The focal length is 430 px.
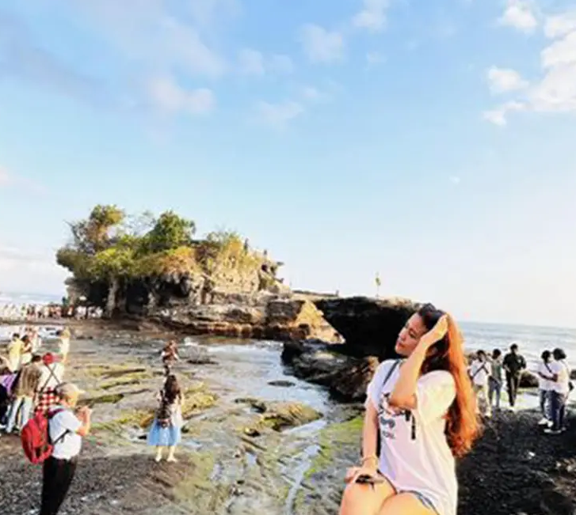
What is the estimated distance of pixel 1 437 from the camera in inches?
381

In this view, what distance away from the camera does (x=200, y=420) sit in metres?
12.5

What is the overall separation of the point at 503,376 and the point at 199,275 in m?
40.5

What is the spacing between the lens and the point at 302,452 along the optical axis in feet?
34.6

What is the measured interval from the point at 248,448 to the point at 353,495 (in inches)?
341

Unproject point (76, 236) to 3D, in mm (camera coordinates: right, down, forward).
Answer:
(-30670, -2788, 65476)

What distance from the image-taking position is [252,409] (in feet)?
46.8

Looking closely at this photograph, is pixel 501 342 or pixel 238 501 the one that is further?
pixel 501 342

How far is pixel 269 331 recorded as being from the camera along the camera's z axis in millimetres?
50000

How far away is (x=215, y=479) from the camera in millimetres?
8265

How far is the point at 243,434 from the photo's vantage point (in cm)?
1146

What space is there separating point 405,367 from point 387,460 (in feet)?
2.10

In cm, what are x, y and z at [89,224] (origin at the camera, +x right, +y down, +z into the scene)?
(-2872, -464, 6547)

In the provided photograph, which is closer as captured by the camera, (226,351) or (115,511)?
(115,511)

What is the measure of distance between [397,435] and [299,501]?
572 centimetres

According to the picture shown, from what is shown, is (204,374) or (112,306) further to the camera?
(112,306)

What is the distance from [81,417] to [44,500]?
105cm

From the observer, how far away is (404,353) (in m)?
3.06

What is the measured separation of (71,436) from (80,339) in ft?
96.0

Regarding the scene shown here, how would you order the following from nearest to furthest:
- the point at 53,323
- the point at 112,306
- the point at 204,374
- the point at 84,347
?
the point at 204,374
the point at 84,347
the point at 53,323
the point at 112,306

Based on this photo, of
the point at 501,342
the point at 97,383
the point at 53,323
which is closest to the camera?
the point at 97,383

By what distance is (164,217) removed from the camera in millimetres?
61278

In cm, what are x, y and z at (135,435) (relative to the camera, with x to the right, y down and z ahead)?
(-375, 444, 1076)
